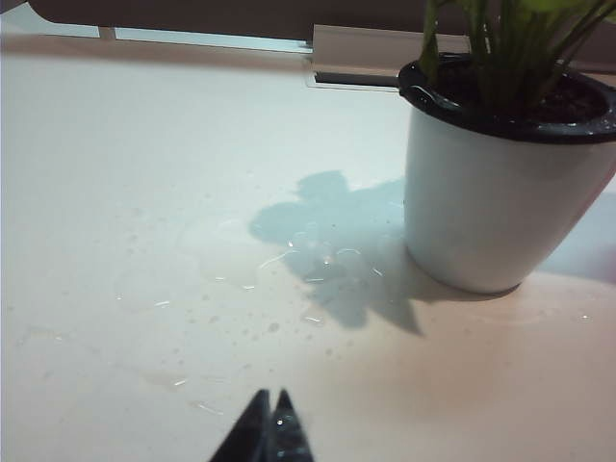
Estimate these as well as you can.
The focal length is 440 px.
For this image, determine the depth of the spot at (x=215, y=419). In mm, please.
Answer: 221 millimetres
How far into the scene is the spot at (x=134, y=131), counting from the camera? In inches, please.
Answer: 18.1 inches
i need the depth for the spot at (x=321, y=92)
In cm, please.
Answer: 59.8 centimetres
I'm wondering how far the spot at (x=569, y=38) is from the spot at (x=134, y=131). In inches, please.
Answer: 15.7 inches
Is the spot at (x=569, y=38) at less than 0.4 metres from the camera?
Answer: yes
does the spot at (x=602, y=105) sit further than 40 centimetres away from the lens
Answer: no
